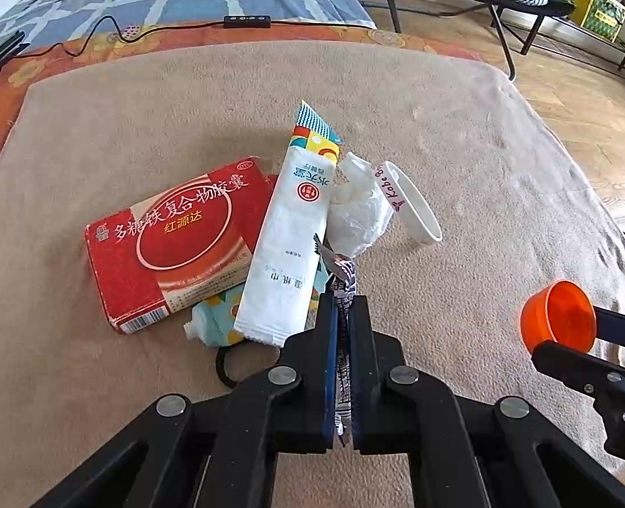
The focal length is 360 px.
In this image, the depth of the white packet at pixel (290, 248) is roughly twenty centimetres.
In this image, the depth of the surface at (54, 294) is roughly nineteen centimetres.
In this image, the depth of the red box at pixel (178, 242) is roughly twenty centimetres.
